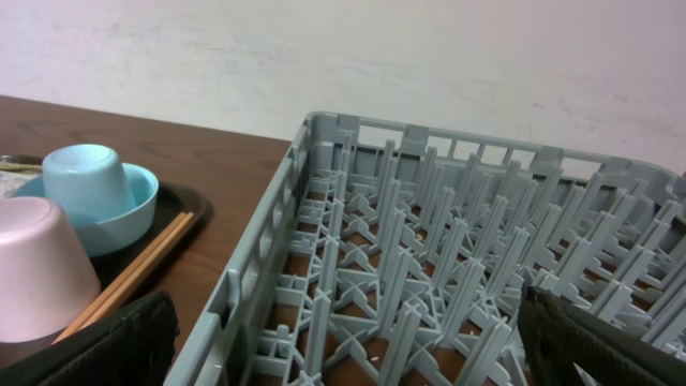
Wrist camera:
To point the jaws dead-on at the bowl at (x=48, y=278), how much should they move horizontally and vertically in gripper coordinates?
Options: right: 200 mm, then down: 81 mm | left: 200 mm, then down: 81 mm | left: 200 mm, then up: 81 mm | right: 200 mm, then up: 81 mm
left: 200 mm, then down: 81 mm
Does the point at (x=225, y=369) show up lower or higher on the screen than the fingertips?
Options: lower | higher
lower
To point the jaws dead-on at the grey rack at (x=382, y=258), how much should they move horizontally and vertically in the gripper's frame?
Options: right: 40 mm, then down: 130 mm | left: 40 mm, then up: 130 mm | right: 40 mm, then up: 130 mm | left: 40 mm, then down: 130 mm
right: 40 mm, then down: 130 mm
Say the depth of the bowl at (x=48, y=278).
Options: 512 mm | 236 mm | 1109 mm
236 mm
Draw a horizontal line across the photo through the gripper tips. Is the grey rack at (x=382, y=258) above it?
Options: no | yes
yes
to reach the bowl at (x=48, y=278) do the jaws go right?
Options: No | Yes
No
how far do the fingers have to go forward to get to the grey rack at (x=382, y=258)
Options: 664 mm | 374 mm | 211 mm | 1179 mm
211 mm
